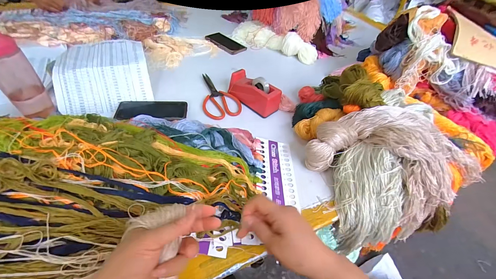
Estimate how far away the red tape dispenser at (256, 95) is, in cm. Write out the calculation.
Edges: (229, 81), (279, 108)
Actual size ≈ 15.4 cm
Size in pixels = √((279 − 229)² + (108 − 81)²) = 57 px
Focal length ≈ 230 px
Depth = focal length × actual size / size in pixels = 230 × 15.4 / 57 = 62.1 cm
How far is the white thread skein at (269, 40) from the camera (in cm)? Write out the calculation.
Edges: (233, 30), (318, 55)
Actual size ≈ 34.0 cm
Size in pixels = √((318 − 233)² + (55 − 30)²) = 89 px
Depth = focal length × actual size / size in pixels = 230 × 34.0 / 89 = 87.9 cm
